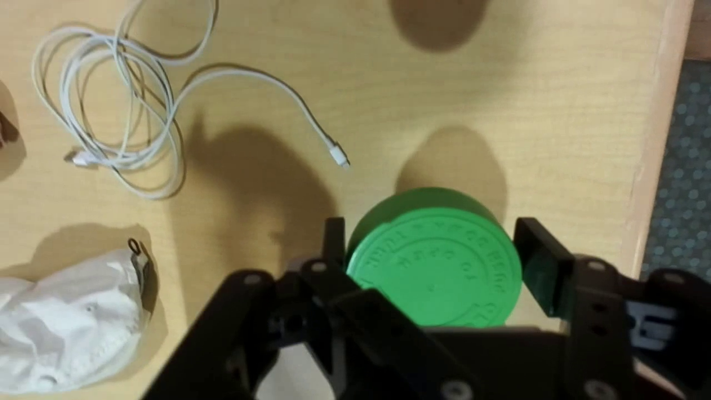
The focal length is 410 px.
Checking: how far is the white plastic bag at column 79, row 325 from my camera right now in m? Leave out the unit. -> 0.368
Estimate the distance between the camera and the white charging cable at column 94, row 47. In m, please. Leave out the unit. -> 0.371
